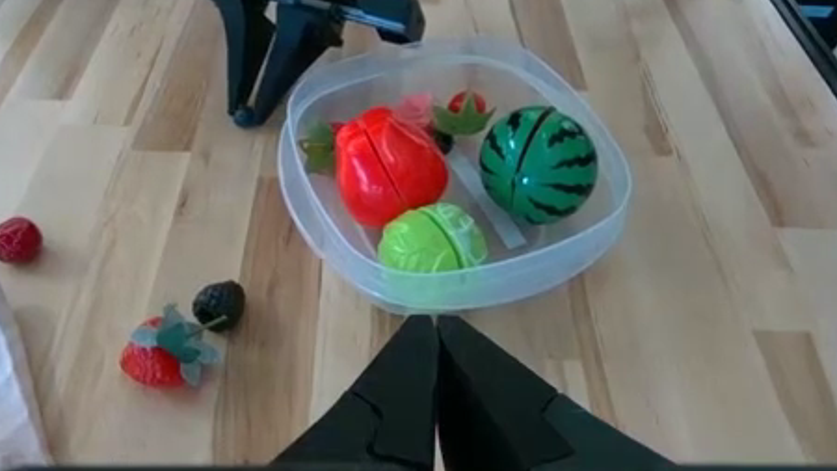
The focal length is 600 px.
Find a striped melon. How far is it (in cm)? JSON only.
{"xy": [538, 162], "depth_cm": 29.7}
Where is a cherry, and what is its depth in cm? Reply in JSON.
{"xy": [12, 237], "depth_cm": 31.6}
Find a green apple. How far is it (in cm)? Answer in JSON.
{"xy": [430, 241], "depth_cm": 28.2}
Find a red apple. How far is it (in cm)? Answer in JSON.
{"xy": [389, 162], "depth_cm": 30.5}
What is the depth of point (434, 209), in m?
0.296
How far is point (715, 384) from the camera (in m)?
0.294
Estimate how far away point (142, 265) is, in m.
0.325
